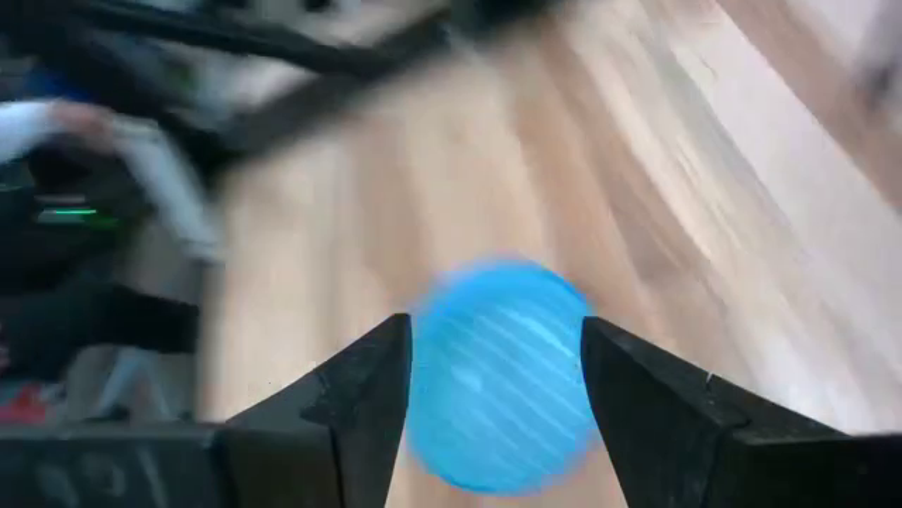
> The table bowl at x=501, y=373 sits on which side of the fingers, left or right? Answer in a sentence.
From the hand's current position, the table bowl at x=501, y=373 is to the right.
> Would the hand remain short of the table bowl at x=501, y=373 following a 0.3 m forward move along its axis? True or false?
False.
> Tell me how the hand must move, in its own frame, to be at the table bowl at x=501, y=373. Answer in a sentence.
The TCP reaches the table bowl at x=501, y=373 after a tool-frame translation of 0.018 m to the right, 0.117 m down and 0.152 m forward.
